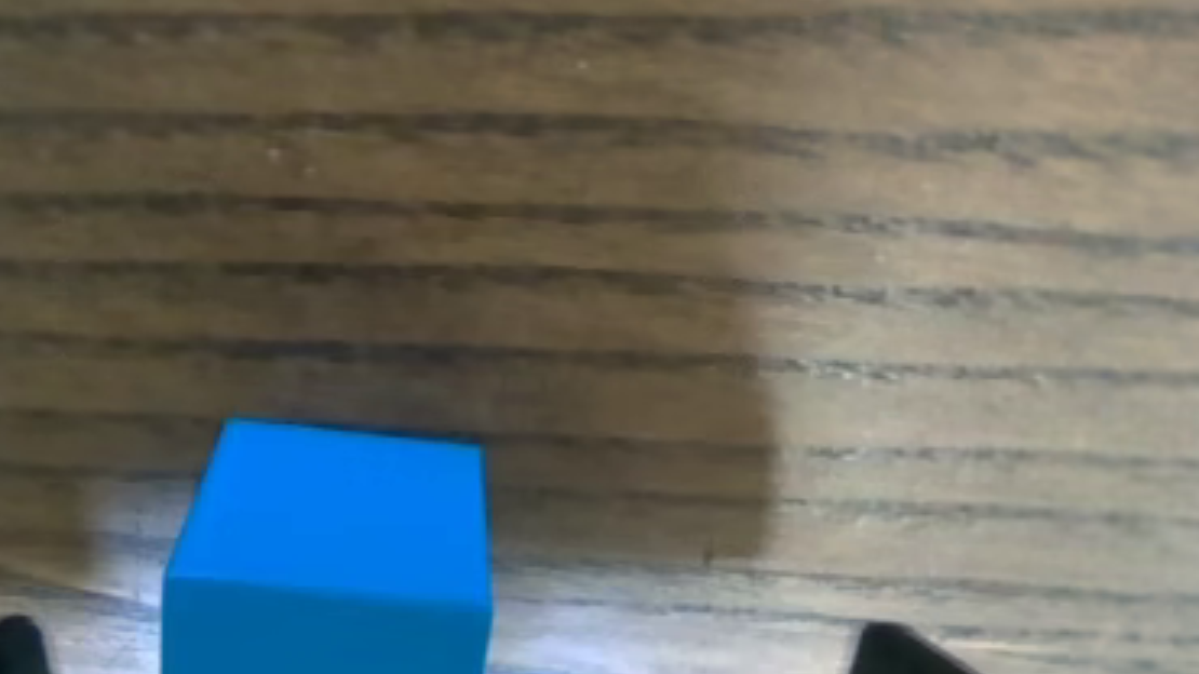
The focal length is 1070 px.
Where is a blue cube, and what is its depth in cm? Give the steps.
Pixel: (328, 571)
Edge pixels: (164, 616), (484, 644)
Span in the image = sqrt((484 - 164)^2 + (644 - 616)^2) = 321 px
Actual span: about 2.5 cm
Depth = focal length * actual span / span in the image = 1070 * 2.5 / 321 = 8.3 cm
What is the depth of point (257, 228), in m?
0.100
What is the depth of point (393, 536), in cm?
9.0
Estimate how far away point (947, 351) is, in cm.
10.6
